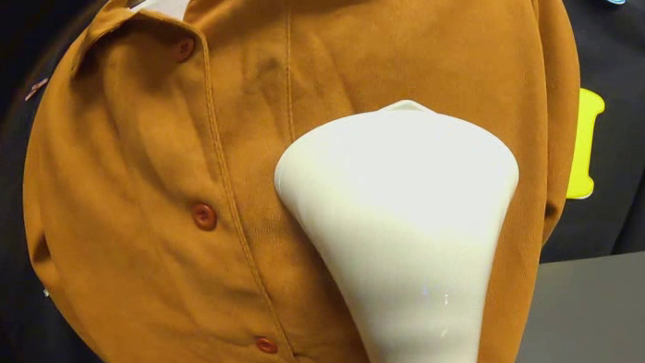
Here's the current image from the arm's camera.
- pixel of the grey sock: Not visible.
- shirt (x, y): 202,173
